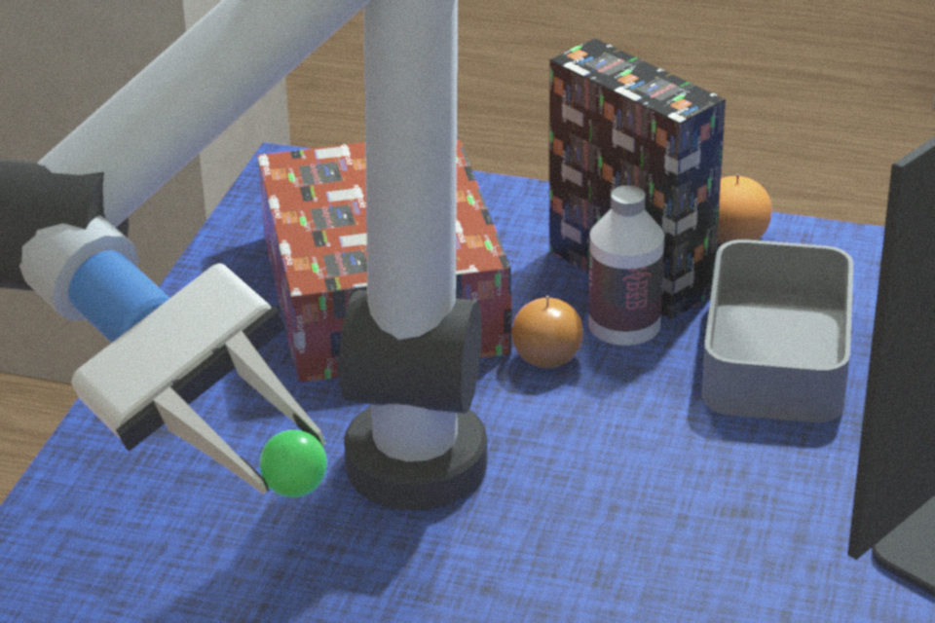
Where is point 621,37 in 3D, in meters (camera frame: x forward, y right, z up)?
(4.382, 0.323, 0.573)

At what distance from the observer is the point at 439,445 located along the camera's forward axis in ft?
5.680

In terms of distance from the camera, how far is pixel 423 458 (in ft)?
5.678

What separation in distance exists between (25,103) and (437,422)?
159.8 centimetres

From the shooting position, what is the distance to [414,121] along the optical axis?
1583 mm

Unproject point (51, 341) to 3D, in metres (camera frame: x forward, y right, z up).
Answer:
(3.388, -0.673, -0.048)

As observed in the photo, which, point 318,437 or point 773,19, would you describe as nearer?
point 318,437

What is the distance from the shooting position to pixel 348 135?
13.361 ft

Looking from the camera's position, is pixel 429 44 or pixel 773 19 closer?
pixel 429 44

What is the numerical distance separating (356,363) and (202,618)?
23.4 cm

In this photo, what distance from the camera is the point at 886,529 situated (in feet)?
4.832

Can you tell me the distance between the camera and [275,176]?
1988mm

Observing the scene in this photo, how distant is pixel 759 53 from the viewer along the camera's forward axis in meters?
4.315

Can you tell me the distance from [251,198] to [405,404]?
510mm

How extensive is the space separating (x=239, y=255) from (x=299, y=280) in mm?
222

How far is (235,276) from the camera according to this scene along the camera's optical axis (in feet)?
4.663

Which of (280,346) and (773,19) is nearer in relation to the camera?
(280,346)
